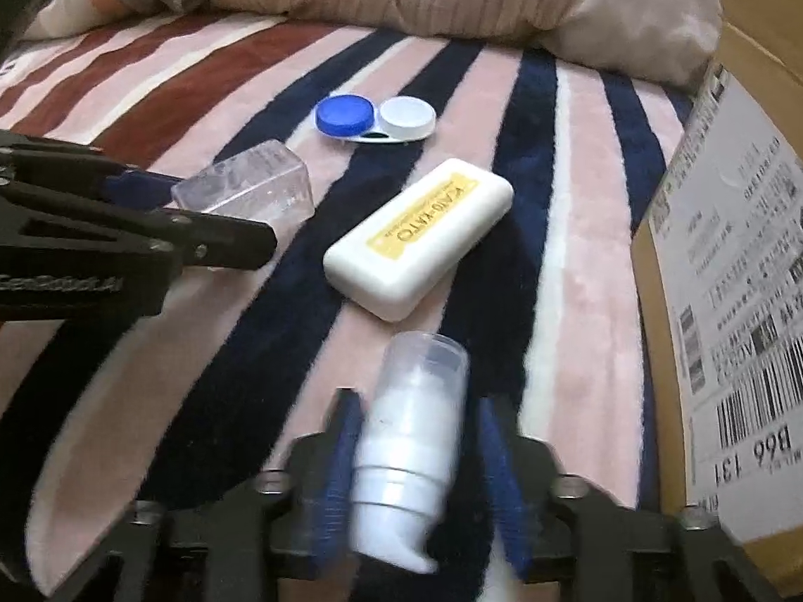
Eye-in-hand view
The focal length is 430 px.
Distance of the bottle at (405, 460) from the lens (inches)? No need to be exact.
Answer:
Roughly 4 inches from the viewpoint.
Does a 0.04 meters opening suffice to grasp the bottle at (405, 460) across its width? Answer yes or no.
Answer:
yes
